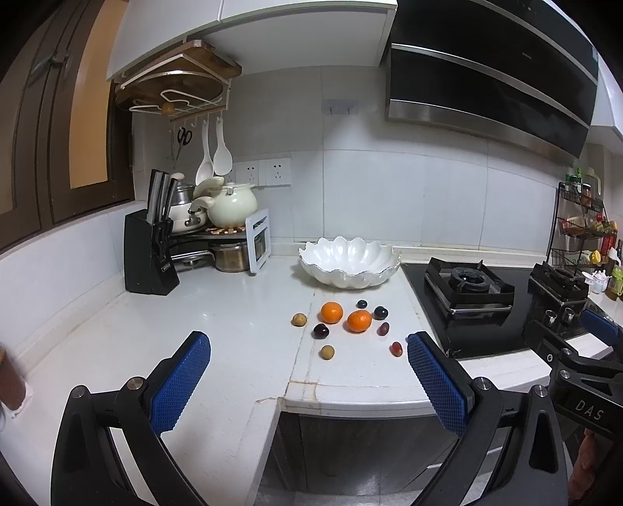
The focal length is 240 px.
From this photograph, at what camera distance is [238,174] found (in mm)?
764

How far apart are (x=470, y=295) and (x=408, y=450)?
1.211ft

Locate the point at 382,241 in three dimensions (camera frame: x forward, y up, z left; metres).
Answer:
(0.791, 0.077, -0.254)

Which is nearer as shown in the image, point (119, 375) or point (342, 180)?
point (119, 375)

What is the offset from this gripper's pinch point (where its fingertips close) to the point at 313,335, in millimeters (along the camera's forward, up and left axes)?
(304, -99, -10)

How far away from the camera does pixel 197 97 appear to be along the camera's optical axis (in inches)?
19.28

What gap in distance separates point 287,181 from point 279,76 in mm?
383

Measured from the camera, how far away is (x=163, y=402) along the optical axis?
6.4 cm

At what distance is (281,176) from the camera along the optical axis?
0.75 metres

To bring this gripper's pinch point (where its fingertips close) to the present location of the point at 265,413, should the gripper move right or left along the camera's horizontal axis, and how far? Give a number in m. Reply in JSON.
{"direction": "left", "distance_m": 0.057}

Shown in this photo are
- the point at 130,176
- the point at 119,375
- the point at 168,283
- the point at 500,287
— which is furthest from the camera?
the point at 130,176

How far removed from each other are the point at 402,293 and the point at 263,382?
0.41m

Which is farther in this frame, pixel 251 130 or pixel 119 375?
pixel 251 130

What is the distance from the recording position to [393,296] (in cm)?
55.8

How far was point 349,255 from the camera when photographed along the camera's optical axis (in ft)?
2.48

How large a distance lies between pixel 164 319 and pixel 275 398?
0.34 meters

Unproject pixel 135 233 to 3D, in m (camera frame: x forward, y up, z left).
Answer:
(0.499, 0.079, 0.448)

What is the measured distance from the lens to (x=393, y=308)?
50.8 cm

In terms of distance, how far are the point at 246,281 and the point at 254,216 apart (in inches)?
7.25

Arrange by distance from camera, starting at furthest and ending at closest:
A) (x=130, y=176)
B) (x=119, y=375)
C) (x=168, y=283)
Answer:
(x=130, y=176) → (x=168, y=283) → (x=119, y=375)

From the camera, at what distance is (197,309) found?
0.52m

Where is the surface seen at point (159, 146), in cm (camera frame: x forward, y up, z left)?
(65.0, 41.5, 52.8)

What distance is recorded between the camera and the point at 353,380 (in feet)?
1.07

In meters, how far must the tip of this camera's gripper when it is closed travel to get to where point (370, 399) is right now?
0.24

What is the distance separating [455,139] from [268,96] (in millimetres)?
642

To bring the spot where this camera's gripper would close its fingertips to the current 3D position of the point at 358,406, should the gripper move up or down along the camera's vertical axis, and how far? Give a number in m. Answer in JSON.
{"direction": "down", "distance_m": 0.163}

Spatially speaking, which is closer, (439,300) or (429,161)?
(439,300)
